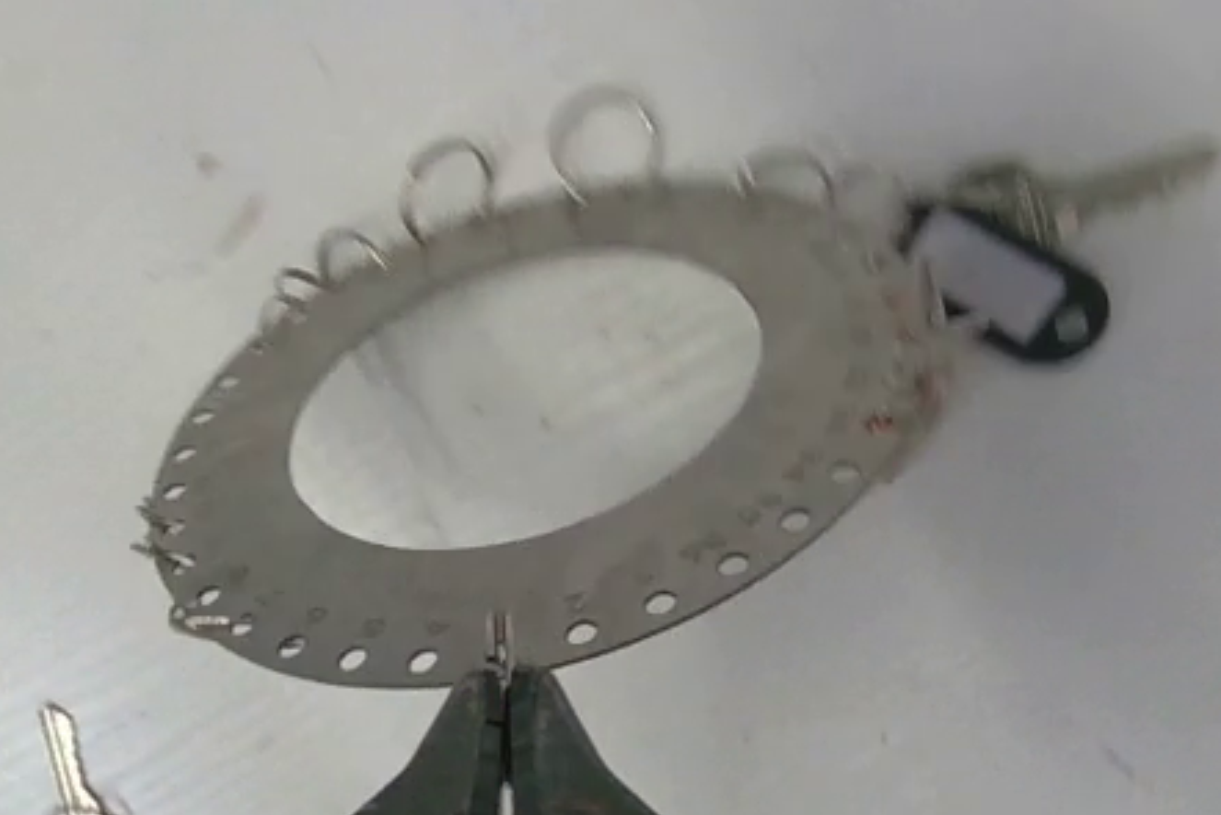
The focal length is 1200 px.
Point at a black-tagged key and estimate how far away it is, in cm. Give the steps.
Position in the image: (1031, 294)
Edge pixels: (901, 236), (1098, 338)
Size in pixels = √((1098 − 901)² + (338 − 236)²) = 222 px
True size ≈ 4.5 cm
Depth = focal length × true size / size in pixels = 1200 × 4.5 / 222 = 24.3 cm
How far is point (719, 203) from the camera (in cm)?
23.8
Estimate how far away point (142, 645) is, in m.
0.309
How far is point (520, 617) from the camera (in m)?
0.170
